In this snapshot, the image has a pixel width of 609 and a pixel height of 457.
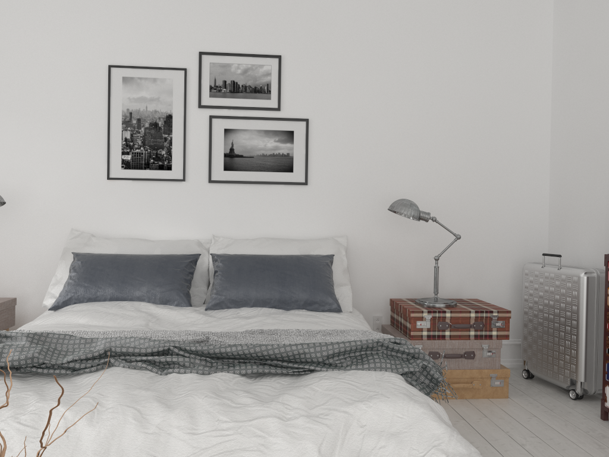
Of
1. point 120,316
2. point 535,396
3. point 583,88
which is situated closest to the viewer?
point 120,316

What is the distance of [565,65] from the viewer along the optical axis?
12.7ft

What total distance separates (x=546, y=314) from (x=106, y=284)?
9.31 feet

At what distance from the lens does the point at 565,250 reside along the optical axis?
3.84 meters

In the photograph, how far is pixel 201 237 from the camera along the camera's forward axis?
383 centimetres

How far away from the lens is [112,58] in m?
3.75

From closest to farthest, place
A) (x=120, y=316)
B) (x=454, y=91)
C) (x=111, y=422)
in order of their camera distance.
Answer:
(x=111, y=422) → (x=120, y=316) → (x=454, y=91)

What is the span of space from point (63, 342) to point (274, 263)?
146cm

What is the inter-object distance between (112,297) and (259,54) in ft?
6.53

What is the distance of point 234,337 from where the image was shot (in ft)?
7.63

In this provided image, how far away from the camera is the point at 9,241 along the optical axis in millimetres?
3702

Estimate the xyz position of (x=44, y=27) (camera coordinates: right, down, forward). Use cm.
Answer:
(-182, -141, 370)

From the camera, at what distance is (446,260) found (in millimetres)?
3999

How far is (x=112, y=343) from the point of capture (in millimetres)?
2130

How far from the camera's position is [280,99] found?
385cm

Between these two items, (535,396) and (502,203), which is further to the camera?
(502,203)

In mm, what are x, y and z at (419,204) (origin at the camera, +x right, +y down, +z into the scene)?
(867, -177, 3973)

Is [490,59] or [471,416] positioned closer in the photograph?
[471,416]

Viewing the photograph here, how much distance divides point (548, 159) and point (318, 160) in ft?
5.84

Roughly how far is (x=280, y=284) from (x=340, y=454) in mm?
1694

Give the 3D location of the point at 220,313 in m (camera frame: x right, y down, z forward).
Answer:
(-0.49, 0.50, 3.08)

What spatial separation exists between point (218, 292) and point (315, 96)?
1647mm

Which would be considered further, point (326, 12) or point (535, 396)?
point (326, 12)
